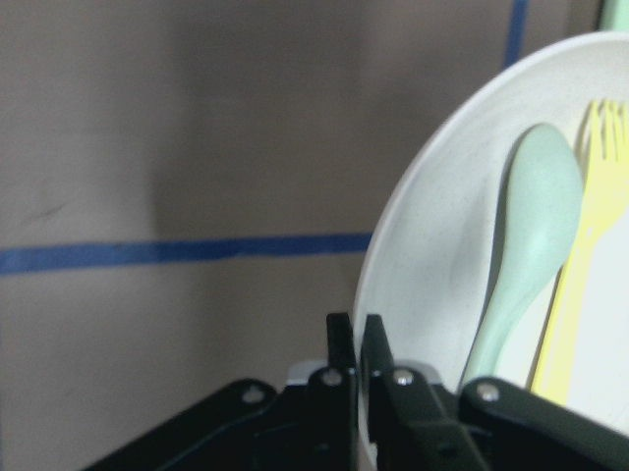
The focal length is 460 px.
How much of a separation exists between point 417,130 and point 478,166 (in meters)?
0.037

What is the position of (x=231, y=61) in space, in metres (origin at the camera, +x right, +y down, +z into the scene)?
(-0.035, -0.067, 0.179)

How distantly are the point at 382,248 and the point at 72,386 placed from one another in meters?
0.141

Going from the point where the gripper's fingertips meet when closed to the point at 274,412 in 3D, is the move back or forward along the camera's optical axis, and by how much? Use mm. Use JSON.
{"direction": "back", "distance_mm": 56}

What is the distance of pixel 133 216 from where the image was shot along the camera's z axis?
182 mm

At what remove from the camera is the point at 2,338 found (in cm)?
17.8

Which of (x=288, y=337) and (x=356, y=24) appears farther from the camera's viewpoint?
(x=288, y=337)

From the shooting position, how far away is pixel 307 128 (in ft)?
0.632

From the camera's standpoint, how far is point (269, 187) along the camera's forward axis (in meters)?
0.194

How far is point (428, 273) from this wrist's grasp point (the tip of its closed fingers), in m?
0.045

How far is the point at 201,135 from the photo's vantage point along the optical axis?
182mm

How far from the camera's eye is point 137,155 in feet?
0.582

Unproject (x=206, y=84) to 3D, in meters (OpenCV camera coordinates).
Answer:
(-0.045, -0.058, 0.178)

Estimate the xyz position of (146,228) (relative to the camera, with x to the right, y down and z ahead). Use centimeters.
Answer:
(-7.0, -0.2, 18.4)

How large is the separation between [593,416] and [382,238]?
16.0cm

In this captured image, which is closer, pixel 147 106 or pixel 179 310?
pixel 147 106

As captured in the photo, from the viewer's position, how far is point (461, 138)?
16.4 centimetres

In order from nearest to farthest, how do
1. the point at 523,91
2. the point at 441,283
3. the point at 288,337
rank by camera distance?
the point at 523,91 < the point at 441,283 < the point at 288,337

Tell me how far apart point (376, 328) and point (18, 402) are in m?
0.151

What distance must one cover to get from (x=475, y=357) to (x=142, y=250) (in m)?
0.145

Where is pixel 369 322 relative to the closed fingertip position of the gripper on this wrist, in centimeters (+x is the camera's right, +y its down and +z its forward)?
(0.4, -1.0, -1.1)

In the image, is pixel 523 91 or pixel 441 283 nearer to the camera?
pixel 523 91

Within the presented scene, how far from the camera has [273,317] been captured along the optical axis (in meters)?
0.207

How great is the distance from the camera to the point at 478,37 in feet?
0.659

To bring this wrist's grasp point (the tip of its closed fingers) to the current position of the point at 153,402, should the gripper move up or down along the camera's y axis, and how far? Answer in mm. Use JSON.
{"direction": "down", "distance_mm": 36}

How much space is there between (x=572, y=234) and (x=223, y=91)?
0.153m

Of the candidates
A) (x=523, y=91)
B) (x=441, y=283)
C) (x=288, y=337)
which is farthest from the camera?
(x=288, y=337)
